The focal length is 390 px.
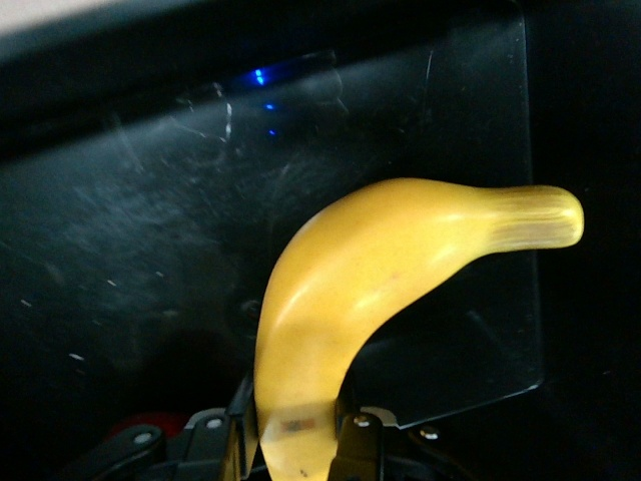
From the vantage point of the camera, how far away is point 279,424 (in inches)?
5.10

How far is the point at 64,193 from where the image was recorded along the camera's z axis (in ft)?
0.548

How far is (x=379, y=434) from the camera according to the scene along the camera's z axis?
11.2 cm

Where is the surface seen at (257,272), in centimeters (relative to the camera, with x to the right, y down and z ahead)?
(-3.2, 1.3, 19.1)

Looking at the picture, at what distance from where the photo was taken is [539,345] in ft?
0.741

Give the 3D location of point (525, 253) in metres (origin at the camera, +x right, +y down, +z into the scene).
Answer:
(0.105, 0.004, 0.201)

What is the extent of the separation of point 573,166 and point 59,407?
0.282m

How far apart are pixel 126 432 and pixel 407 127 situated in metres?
0.153

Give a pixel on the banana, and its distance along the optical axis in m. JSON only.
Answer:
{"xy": [381, 261], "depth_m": 0.110}

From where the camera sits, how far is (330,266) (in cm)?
11.0

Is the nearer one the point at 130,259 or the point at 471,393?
the point at 130,259

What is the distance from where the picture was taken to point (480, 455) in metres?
0.100

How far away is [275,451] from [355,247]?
0.080 metres

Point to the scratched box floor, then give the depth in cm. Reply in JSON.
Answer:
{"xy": [121, 251], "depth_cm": 18.0}

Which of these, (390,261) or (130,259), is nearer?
(390,261)

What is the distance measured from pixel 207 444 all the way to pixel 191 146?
11.6 cm

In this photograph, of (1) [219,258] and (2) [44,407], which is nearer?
(1) [219,258]

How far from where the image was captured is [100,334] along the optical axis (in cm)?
19.6

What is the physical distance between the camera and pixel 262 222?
182mm
